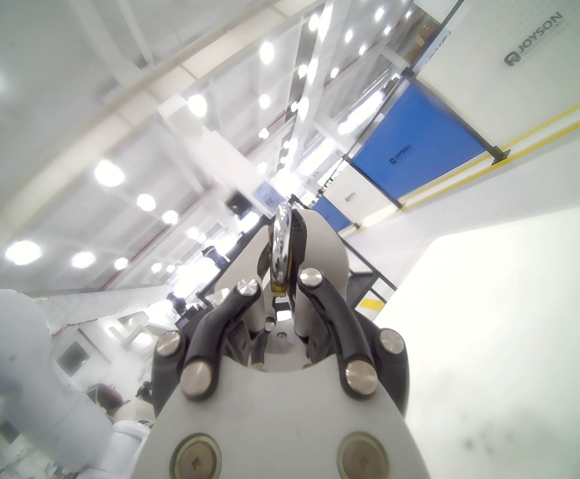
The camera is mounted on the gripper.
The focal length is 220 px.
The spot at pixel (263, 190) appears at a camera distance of 357 centimeters.
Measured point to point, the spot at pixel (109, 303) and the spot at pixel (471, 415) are 612 centimeters apart.
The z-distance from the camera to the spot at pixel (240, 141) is 476 centimeters.
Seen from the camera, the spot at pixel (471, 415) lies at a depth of 25 centimeters.
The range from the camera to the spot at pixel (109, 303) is 458 centimeters.
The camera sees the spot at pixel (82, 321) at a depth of 389 centimeters.
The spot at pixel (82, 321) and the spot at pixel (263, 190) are 425 centimeters apart.
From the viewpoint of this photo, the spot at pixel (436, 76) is 175 centimeters away.
